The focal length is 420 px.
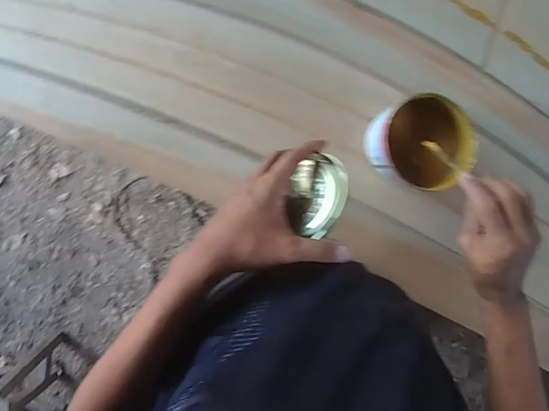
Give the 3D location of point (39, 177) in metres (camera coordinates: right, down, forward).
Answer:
(-0.869, -0.130, 1.382)

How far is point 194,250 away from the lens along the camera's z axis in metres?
0.378

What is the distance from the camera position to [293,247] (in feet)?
1.263

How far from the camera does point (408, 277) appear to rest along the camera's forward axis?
535mm

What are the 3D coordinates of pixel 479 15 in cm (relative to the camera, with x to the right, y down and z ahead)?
(29.4, -28.1, 50.1)

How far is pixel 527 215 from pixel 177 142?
428 millimetres

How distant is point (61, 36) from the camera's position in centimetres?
52.1

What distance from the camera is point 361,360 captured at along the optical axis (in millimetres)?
277

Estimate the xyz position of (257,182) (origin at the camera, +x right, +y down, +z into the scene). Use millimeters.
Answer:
(-17, -23, 403)

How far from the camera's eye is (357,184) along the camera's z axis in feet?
1.745

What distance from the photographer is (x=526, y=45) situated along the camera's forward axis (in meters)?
0.506

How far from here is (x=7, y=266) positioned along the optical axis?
1443mm

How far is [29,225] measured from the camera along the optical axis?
4.667 ft

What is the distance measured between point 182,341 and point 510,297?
34.4 cm
